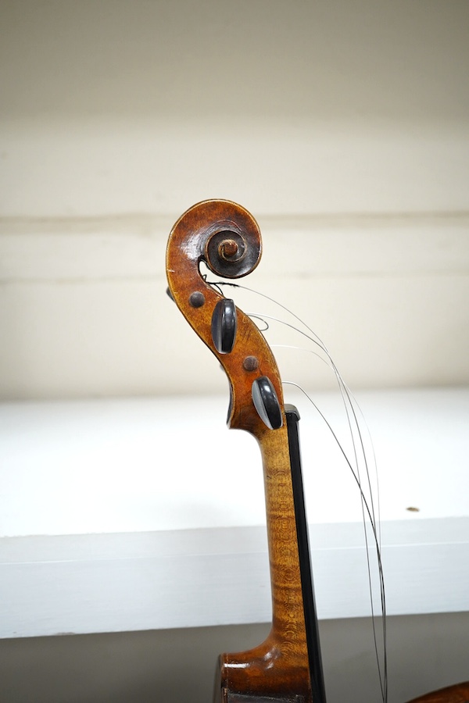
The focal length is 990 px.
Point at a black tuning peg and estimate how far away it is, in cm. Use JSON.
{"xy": [223, 325], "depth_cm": 45.9}
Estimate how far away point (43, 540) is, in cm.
53.9
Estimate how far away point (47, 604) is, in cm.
53.2
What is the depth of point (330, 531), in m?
0.55
